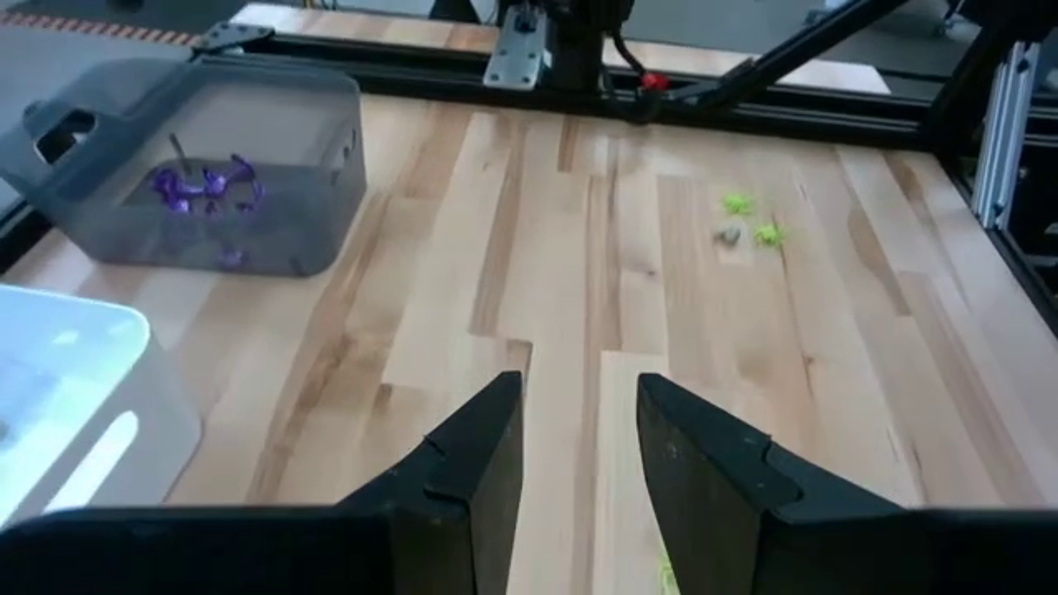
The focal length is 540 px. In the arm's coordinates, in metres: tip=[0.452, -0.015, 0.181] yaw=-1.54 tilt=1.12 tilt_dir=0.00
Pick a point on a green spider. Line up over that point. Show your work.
Green spider: pixel (739, 205)
Going straight down, the gripper lands: below the picture
Error right in the picture ≈ 0.169 m
Error up in the picture ≈ 0.304 m
Picture right, in the arm's axes = (cos(yaw), sin(yaw)) = (cos(-1.54), sin(-1.54)) = (0.031, -1.000)
Picture up, in the arm's axes = (-sin(yaw), cos(yaw)) = (1.000, 0.031)
Move = error right × picture right + error up × picture up = 0.169 × (0.031, -1.000) + 0.304 × (1.000, 0.031) = (0.309, -0.160) m
Goal = tip + move = (0.452, -0.015) + (0.309, -0.160) = (0.761, -0.175) m
Distance to move = √(0.309² + (-0.160)²) = 0.348 m
Already lined up (within 0.02 m)? 0.348 ≥ 0.02, so no
